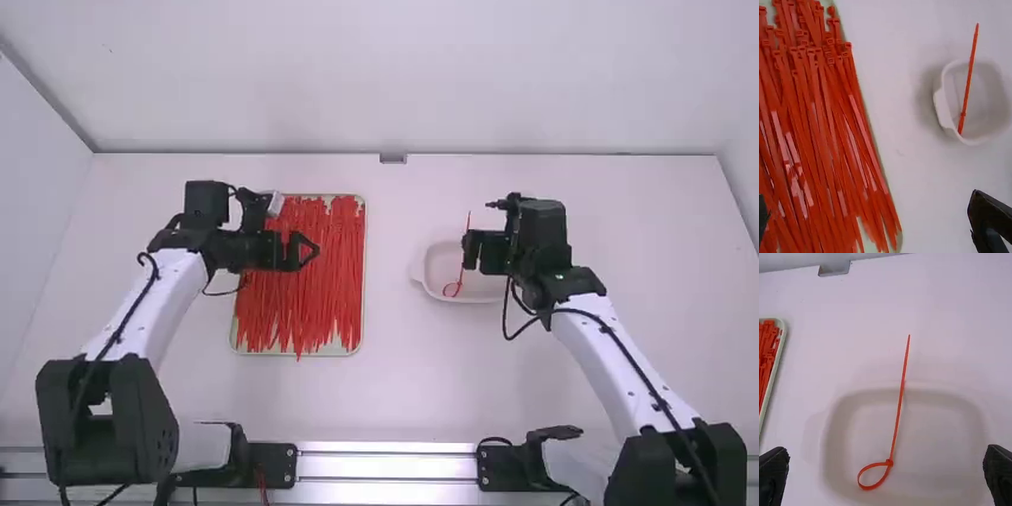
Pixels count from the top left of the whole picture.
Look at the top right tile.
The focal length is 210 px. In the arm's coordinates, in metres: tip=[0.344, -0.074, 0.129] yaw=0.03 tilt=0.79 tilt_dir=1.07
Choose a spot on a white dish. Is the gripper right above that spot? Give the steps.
White dish: pixel (938, 101)
Where the gripper would land: (805, 184)
Offset right in the picture ≈ 0.182 m
Offset up in the picture ≈ 0.117 m
Picture right, in the arm's axes = (cos(yaw), sin(yaw)) = (cos(0.03), sin(0.03)) = (1.000, 0.030)
Picture up, in the arm's axes = (-sin(yaw), cos(yaw)) = (-0.030, 1.000)
Move = offset right × picture right + offset up × picture up = 0.182 × (1.000, 0.030) + 0.117 × (-0.030, 1.000) = (0.178, 0.122) m
New position = tip + move = (0.344, -0.074) + (0.178, 0.122) = (0.522, 0.048) m
Distance to move = √(0.178² + 0.122²) = 0.216 m
Lined up (within 0.02 m)? 0.216 ≥ 0.02, so no
